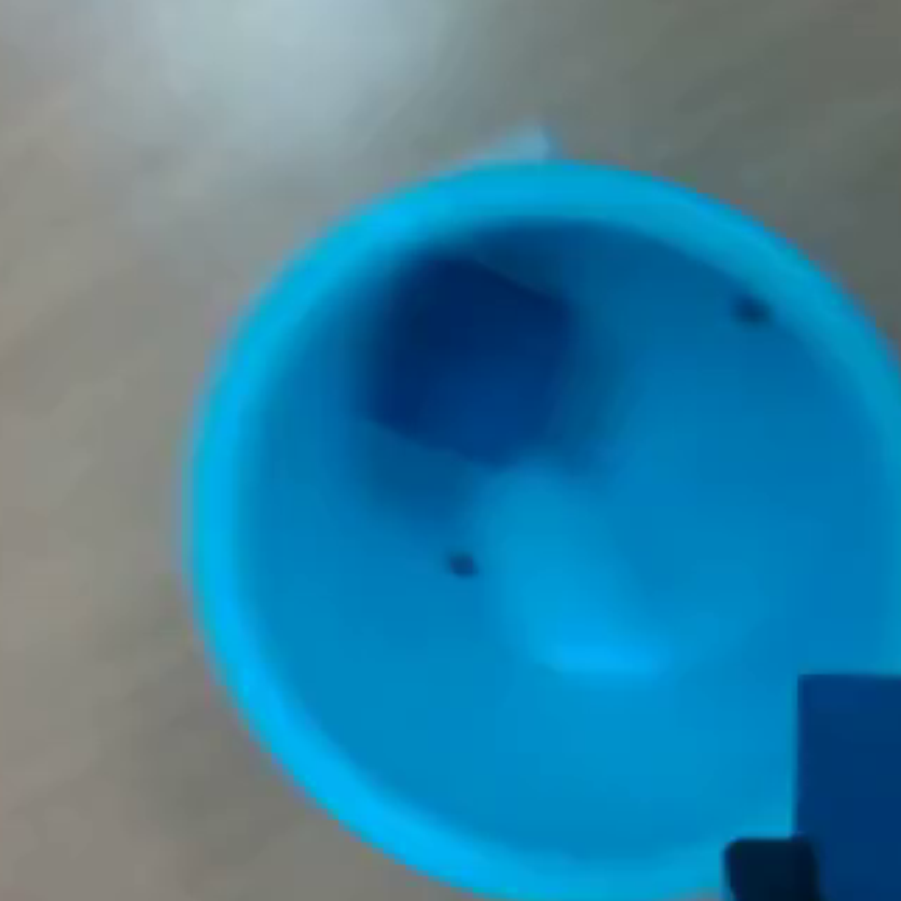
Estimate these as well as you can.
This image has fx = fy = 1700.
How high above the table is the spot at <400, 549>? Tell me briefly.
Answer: It's 1.7 cm up.
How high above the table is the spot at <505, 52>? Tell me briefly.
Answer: It's 0.0 cm up.
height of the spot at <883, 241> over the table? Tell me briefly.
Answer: It's 0.0 cm up.
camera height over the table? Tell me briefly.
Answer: The camera is at 28.9 cm.
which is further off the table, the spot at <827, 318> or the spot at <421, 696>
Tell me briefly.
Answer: The spot at <827, 318> is higher.
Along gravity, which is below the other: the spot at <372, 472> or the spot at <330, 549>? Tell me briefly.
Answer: It's the spot at <372, 472>.
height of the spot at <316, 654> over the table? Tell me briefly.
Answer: Its height is 5.9 cm.
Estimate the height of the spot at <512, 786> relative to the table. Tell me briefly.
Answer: It's 5.5 cm up.
